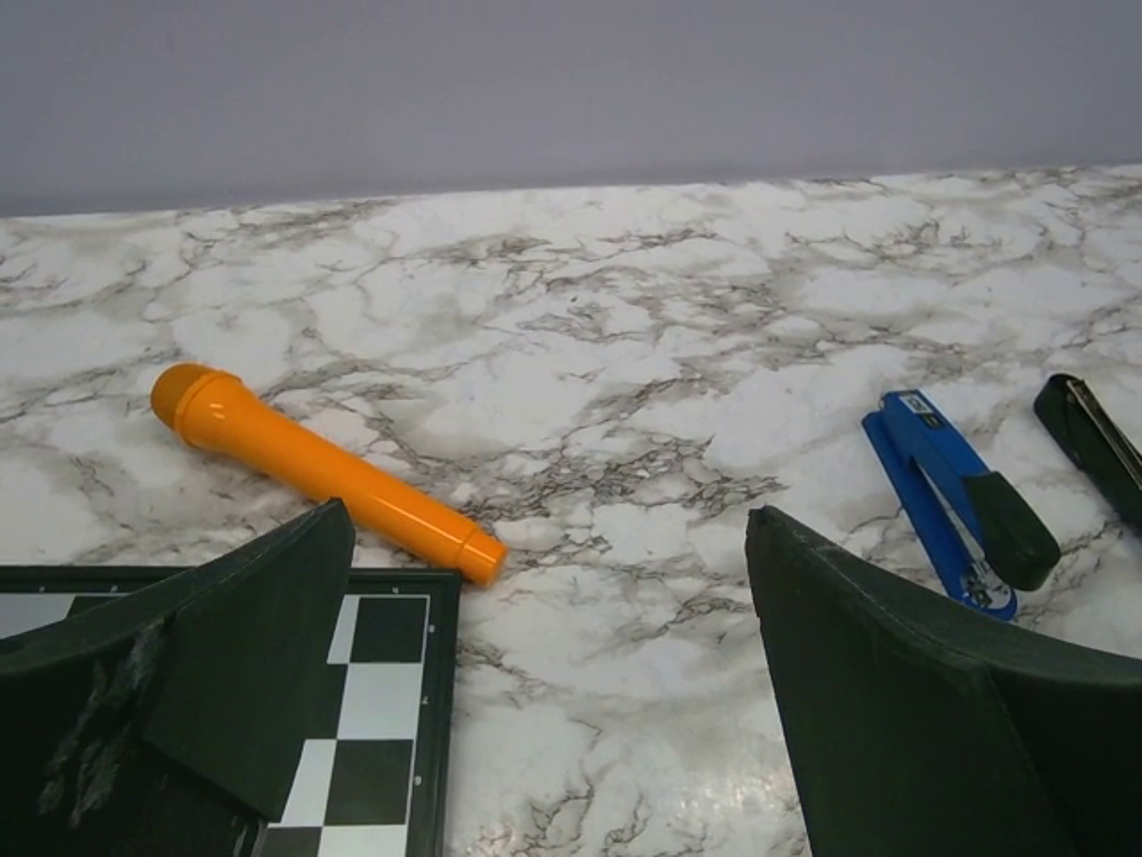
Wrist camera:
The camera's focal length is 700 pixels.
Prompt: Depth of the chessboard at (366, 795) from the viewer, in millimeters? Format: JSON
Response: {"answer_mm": 305}

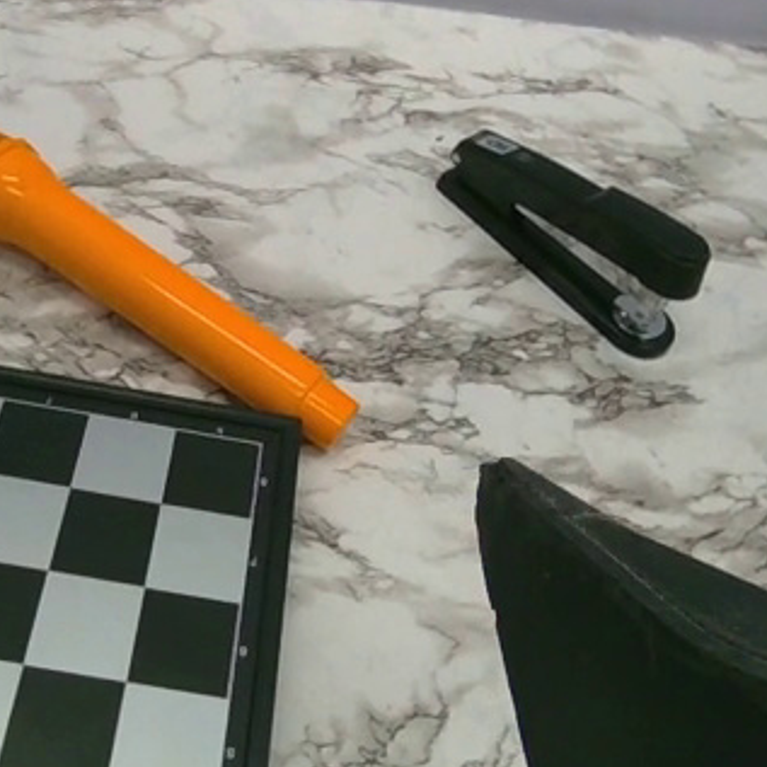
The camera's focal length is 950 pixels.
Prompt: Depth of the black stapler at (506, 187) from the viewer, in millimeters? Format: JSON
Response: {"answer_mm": 500}

